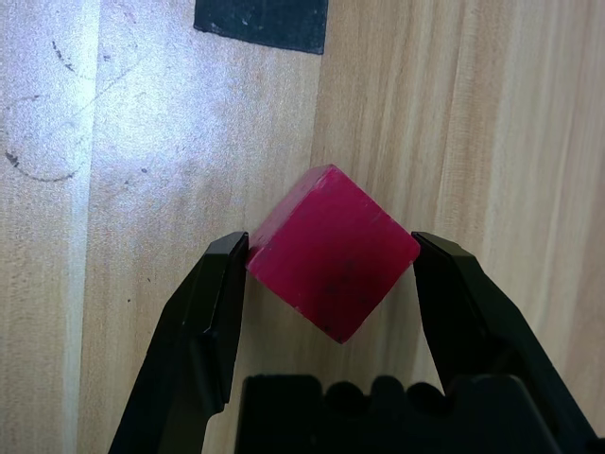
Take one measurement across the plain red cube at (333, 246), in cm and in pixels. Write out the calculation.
Actual span ≈ 4.0 cm
Opposite edges: (287, 302), (372, 200)
Span in pixels = √((372 − 287)² + (302 − 200)²) = 133 px
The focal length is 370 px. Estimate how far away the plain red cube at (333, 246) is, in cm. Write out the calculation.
Distance from the camera = focal length × actual span / span in pixels = 370 × 4.0 / 133 = 11.1 cm
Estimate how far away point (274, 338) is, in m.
0.150
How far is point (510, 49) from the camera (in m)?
0.156
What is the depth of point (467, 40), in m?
0.152
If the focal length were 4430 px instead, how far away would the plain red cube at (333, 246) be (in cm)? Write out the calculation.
Distance from the camera = focal length × actual span / span in pixels = 4430 × 4.0 / 133 = 133.2 cm
